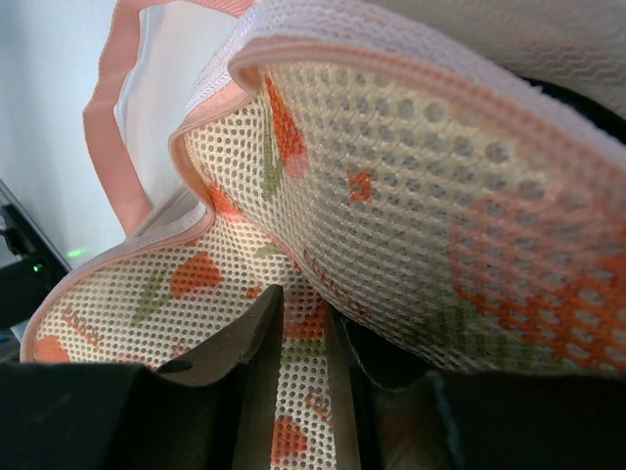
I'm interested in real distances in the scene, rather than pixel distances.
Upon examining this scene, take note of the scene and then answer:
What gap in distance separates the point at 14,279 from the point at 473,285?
0.457m

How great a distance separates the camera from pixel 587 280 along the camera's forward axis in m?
0.060

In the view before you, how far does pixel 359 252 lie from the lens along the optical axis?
0.086 metres

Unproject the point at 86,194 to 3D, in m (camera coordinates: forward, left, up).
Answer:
(0.277, 0.165, 0.032)

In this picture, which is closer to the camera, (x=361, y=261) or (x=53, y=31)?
(x=361, y=261)

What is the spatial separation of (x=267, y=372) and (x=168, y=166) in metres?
0.132

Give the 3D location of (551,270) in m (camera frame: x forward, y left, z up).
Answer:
(0.063, -0.039, -0.005)

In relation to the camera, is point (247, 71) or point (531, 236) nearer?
point (531, 236)

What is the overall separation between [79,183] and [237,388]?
274mm

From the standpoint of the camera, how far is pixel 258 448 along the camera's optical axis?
0.090m

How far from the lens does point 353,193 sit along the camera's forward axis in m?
0.079

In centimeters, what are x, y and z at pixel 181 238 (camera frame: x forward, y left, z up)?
(15.6, 5.4, 0.0)

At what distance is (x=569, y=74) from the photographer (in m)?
0.080

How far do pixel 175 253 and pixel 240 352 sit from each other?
8.8 centimetres

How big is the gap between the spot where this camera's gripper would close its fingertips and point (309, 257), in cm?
4.8

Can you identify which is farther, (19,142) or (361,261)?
(19,142)

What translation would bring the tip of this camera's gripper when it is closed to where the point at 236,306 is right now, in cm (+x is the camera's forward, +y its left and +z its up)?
(0.2, 2.6, -0.7)

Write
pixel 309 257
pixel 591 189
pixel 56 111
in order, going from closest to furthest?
1. pixel 591 189
2. pixel 309 257
3. pixel 56 111

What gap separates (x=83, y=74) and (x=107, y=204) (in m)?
0.084

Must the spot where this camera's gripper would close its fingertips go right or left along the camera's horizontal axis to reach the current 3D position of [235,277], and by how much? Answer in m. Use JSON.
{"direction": "left", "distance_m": 0.027}

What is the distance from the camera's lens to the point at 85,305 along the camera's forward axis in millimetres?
159

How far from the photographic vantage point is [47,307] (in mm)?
163

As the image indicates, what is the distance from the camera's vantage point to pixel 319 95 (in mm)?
73

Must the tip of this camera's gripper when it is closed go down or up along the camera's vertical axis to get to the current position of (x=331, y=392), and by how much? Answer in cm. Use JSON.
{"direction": "down", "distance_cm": 3.1}

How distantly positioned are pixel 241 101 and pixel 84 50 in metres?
0.156

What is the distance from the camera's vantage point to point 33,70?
25.2 centimetres

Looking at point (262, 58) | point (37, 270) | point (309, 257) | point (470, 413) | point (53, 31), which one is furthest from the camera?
point (37, 270)
